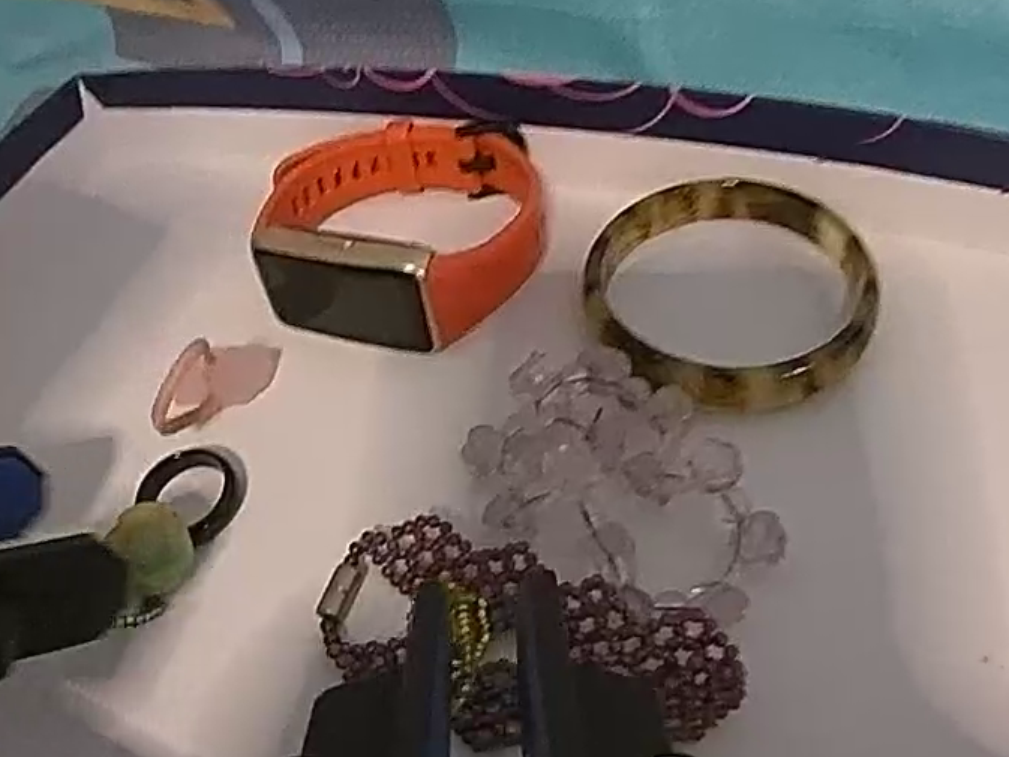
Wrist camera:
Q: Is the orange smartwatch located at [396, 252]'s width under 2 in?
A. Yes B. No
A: B
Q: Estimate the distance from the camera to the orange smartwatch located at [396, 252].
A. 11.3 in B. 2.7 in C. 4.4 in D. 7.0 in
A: D
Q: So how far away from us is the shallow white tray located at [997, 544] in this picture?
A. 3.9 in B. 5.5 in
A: B
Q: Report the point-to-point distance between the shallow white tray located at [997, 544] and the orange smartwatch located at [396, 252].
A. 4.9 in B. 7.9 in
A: A
